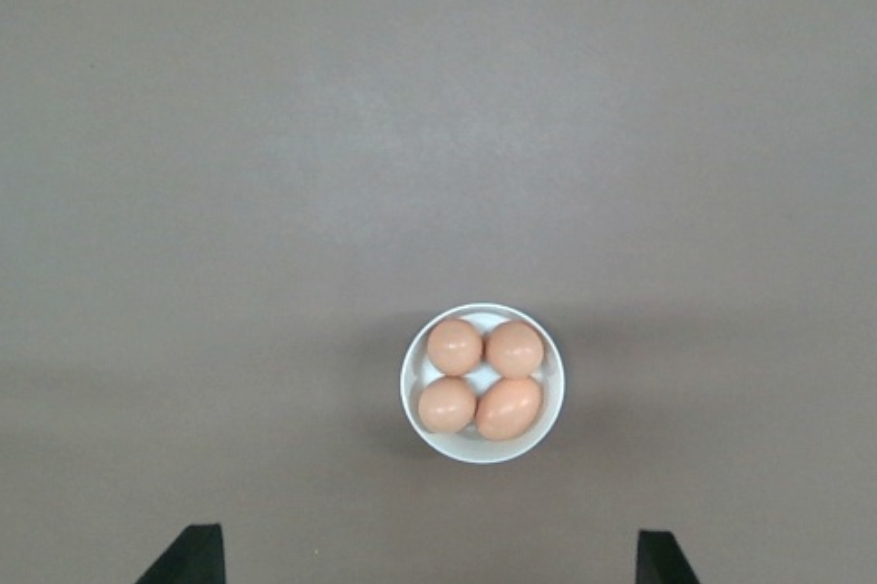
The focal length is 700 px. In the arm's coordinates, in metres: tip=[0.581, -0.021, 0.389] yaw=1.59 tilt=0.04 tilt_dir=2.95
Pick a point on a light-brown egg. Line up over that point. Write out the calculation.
Light-brown egg: at (448, 399)
Going straight down, the gripper lands at: (459, 337)
Gap right in the image ≈ -0.009 m
Gap up in the image ≈ -0.046 m
Image right, in the arm's axes = (cos(yaw), sin(yaw)) = (cos(1.59), sin(1.59)) = (-0.019, 1.000)
Image up, in the arm's axes = (-sin(yaw), cos(yaw)) = (-1.000, -0.019)
Move = gap right × image right + gap up × image up = -0.009 × (-0.019, 1.000) + (-0.046) × (-1.000, -0.019) = (0.046, -0.008) m
Target = tip + move = (0.581, -0.021) + (0.046, -0.008) = (0.627, -0.029) m
Length of the move = √(0.046² + (-0.008)²) = 0.047 m
Lined up already (within 0.02 m)? 0.047 ≥ 0.02, so no
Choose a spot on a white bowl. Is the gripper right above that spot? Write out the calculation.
White bowl: at (464, 445)
Going straight down, the gripper lands at: (459, 337)
Gap right in the image ≈ 0.001 m
Gap up in the image ≈ -0.084 m
Image right, in the arm's axes = (cos(yaw), sin(yaw)) = (cos(1.59), sin(1.59)) = (-0.019, 1.000)
Image up, in the arm's axes = (-sin(yaw), cos(yaw)) = (-1.000, -0.019)
Move = gap right × image right + gap up × image up = 0.001 × (-0.019, 1.000) + (-0.084) × (-1.000, -0.019) = (0.084, 0.003) m
Target = tip + move = (0.581, -0.021) + (0.084, 0.003) = (0.665, -0.018) m
Length of the move = √(0.084² + 0.003²) = 0.084 m
Lined up (within 0.02 m)? 0.084 ≥ 0.02, so no
